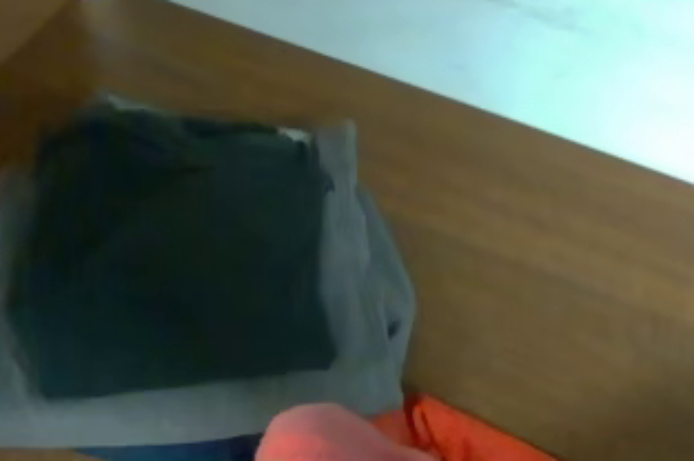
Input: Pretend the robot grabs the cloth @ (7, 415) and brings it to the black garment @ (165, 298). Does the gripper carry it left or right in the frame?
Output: Right
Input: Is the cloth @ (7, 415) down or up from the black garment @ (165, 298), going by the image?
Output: Down
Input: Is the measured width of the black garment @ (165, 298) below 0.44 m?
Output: Yes
